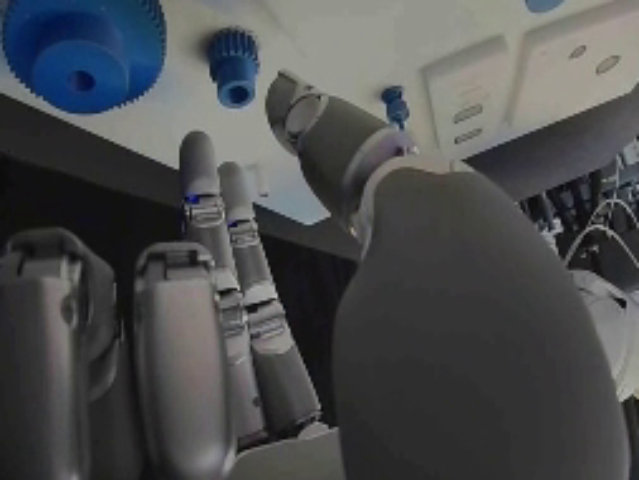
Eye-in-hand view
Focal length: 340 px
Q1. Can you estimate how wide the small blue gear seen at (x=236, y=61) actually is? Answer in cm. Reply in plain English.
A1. The real-world width of the small blue gear seen at (x=236, y=61) is close to 1.9 cm.

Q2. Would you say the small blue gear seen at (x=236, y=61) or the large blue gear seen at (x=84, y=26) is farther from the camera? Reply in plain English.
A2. Checking the small blue gear seen at (x=236, y=61) against the large blue gear seen at (x=84, y=26), the farther from the camera turns out to be the small blue gear.

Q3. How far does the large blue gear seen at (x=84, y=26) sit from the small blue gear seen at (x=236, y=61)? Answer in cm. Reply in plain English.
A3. Between the small blue gear seen at (x=236, y=61) and the large blue gear seen at (x=84, y=26), the distance is 5.7 cm.

